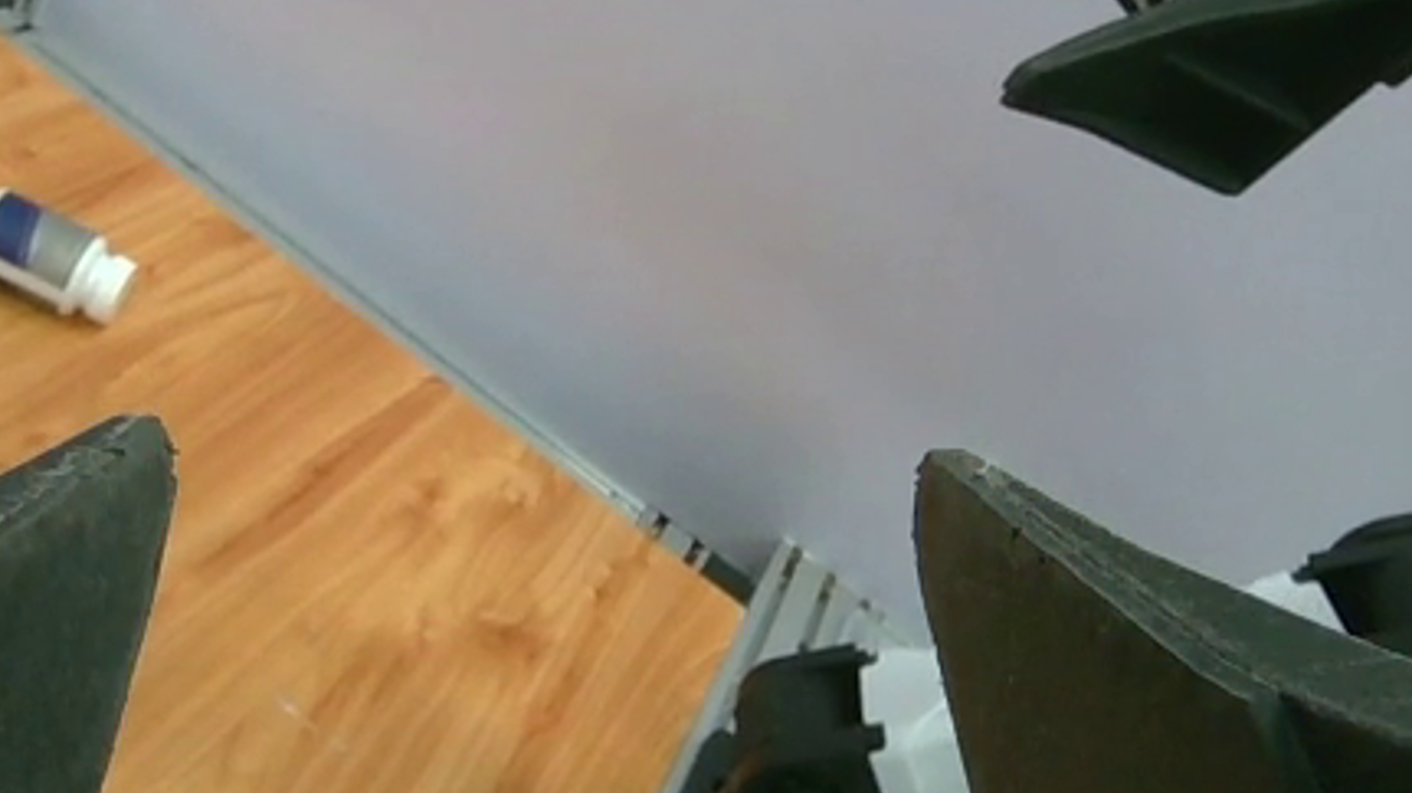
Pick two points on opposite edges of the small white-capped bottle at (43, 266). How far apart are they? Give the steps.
True size ≈ 4.7 cm
Endpoints: (30, 294), (68, 218)
Size in pixels = √((68 - 30)² + (294 - 218)²) = 85 px
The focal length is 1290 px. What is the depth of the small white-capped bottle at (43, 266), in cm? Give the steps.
Distance = focal length × true size / size in pixels = 1290 × 4.7 / 85 = 71.3 cm
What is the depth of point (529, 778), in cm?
64.6
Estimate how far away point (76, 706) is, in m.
0.124
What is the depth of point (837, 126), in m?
0.810
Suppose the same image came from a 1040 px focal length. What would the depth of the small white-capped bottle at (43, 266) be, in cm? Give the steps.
Distance = focal length × true size / size in pixels = 1040 × 4.7 / 85 = 57.5 cm
